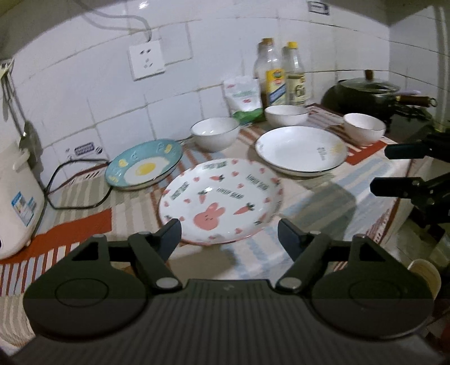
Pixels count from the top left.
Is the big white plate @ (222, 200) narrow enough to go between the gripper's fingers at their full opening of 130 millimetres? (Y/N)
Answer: N
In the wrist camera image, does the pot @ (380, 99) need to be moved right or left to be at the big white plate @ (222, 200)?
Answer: Left
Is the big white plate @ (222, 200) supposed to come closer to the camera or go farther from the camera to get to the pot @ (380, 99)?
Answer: Farther
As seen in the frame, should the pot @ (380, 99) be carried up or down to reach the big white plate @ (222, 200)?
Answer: Down
